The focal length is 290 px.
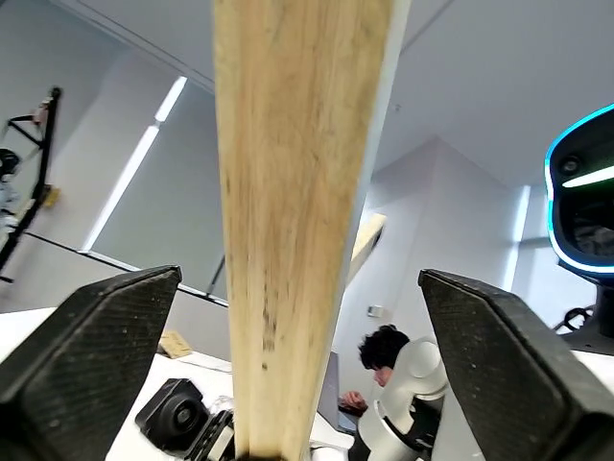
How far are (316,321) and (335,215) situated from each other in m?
0.031

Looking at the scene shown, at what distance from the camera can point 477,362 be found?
2.66 inches

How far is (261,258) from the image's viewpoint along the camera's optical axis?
2.91 inches

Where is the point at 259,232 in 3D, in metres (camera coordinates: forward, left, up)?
(0.071, 0.012, 0.005)

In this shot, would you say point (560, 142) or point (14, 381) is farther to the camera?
point (560, 142)

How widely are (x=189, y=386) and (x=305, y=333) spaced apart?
18.4cm

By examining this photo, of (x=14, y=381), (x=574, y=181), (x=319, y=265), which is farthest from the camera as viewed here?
(x=574, y=181)

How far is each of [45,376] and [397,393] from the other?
28.9 centimetres

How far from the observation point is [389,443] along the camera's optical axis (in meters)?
0.267

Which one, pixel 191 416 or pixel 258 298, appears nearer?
pixel 258 298

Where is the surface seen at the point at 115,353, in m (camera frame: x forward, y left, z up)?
(0.067, 0.044, -0.023)

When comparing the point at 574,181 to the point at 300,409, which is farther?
the point at 574,181

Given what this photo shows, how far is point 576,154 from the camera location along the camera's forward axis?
0.682 ft

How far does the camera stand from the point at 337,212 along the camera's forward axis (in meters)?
0.066

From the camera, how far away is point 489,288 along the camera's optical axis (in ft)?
0.250

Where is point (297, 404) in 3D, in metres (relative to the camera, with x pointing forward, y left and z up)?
(0.092, 0.003, -0.049)

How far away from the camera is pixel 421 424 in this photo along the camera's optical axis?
258mm

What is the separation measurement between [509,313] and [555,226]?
20.9cm

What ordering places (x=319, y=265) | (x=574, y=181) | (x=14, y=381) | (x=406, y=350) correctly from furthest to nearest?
1. (x=406, y=350)
2. (x=574, y=181)
3. (x=319, y=265)
4. (x=14, y=381)

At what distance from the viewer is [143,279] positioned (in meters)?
0.081

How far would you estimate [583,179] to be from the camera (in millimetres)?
203

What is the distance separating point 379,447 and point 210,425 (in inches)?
6.22

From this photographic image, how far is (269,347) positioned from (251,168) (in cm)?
4.9
